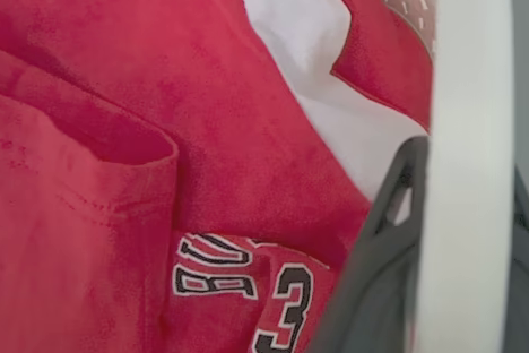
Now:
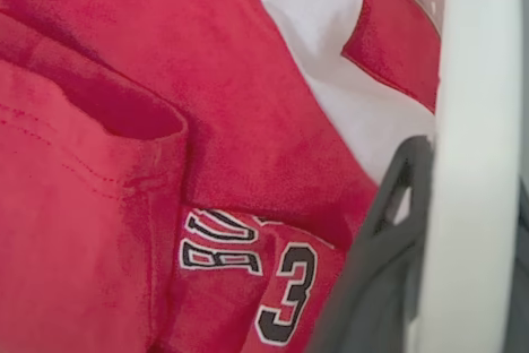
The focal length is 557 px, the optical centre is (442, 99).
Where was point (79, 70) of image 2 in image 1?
moved
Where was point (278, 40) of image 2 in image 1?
moved
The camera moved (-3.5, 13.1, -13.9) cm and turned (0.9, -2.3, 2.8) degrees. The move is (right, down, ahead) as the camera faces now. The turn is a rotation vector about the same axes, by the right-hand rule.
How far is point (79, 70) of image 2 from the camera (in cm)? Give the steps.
Match in image 1: it moved, so can't triangulate
Depth by eye ≈ 15.4 cm
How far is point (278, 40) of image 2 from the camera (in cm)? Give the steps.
Match in image 1: it moved, so can't triangulate
Depth by eye ≈ 15.5 cm
